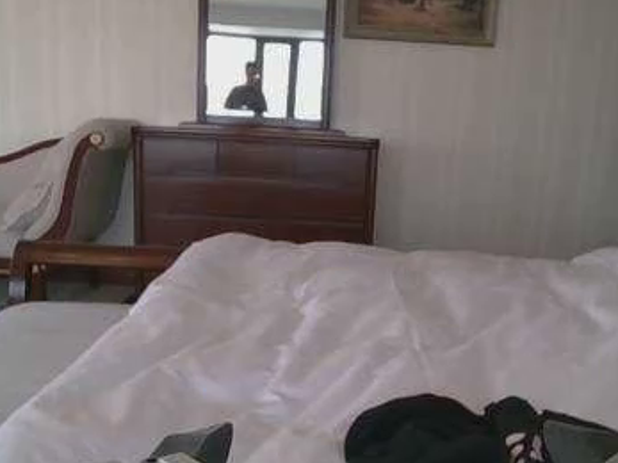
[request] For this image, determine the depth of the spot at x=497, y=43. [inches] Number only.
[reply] 147.0
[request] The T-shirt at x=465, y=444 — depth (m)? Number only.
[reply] 0.645
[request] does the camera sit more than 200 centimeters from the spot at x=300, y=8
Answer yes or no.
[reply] Yes.
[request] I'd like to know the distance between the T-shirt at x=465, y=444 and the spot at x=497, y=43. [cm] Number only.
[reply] 342.3
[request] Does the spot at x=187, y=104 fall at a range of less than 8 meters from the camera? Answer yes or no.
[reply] Yes.
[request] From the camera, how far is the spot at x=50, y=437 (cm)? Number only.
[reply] 65.4
